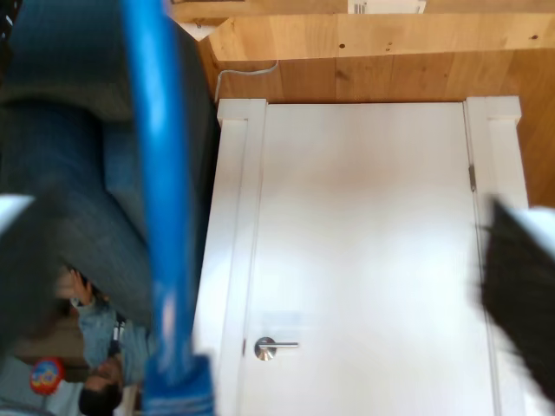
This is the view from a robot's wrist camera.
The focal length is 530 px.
In this photo, does the spot at column 387, row 223 lie less than 3.2 m from the point the shot was taken from? Yes or no?
Yes.
From the camera's point of view, which is nearer: the spot at column 97, row 175 or the spot at column 282, row 291?
The spot at column 97, row 175 and the spot at column 282, row 291 differ in depth, and the closer of them is the spot at column 97, row 175.
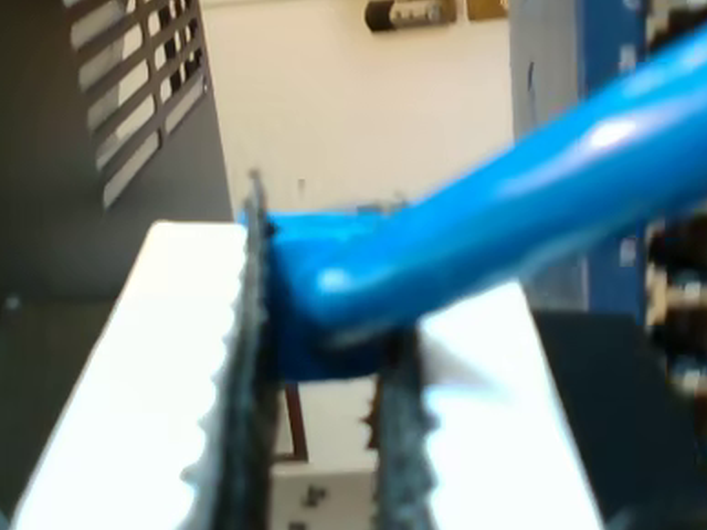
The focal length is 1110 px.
In this photo, does the spot at column 123, row 169 lie less than 0.2 m from the point the shot was taken from? Yes or no?
No.
From the camera's point of view, which is nearer: the spot at column 388, row 66 or the spot at column 148, row 2?
The spot at column 388, row 66 and the spot at column 148, row 2 differ in depth, and the closer of them is the spot at column 148, row 2.
